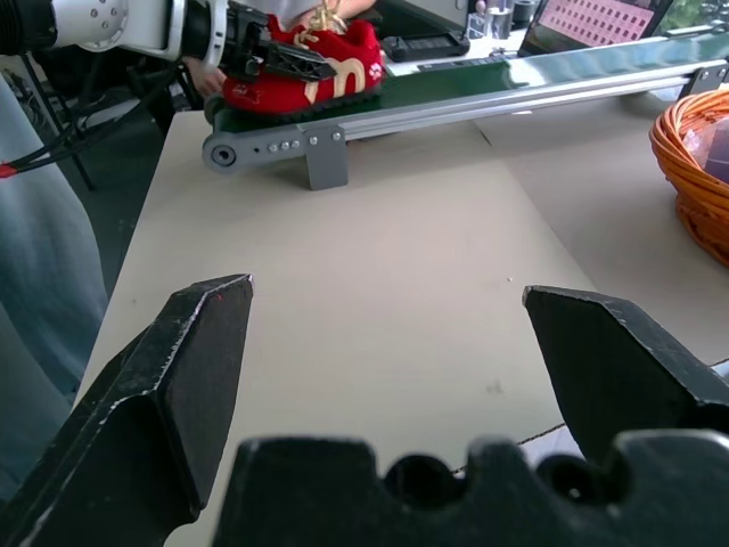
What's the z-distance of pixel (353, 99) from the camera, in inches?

16.7 in

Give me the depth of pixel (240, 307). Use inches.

3.8 in

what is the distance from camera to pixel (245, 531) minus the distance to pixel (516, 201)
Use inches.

-14.5 in

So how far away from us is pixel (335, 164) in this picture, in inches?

16.5 in

